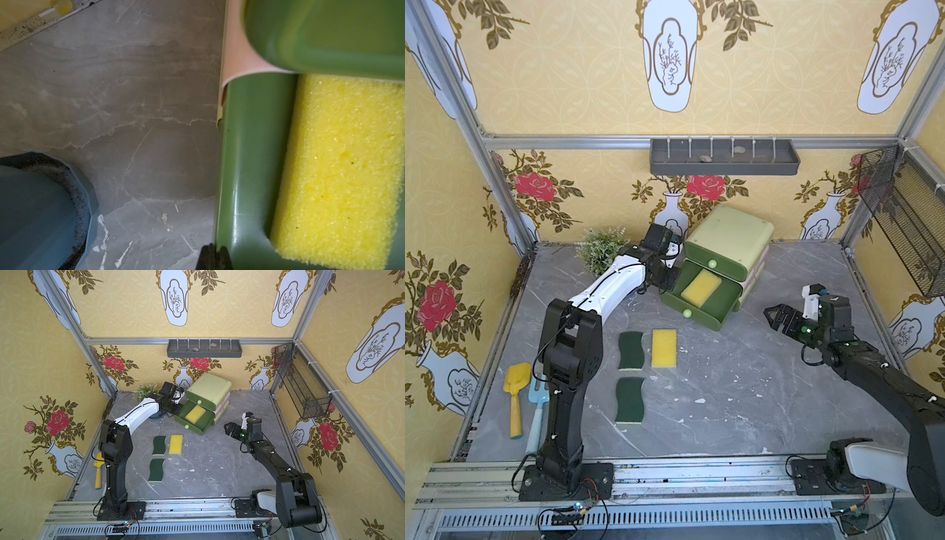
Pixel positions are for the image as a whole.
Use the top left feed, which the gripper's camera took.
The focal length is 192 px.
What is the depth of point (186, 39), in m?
0.232
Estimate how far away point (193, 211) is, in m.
0.214
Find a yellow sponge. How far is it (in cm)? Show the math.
Position in the image: (344, 175)
Edge pixels: (284, 161), (402, 183)
Size in the image = √((402 - 284)² + (183 - 161)²) = 120 px
Physical size ≈ 7.6 cm
Distance = focal length · physical size / size in the image = 192 · 7.6 / 120 = 12.2 cm
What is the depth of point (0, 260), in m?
0.116
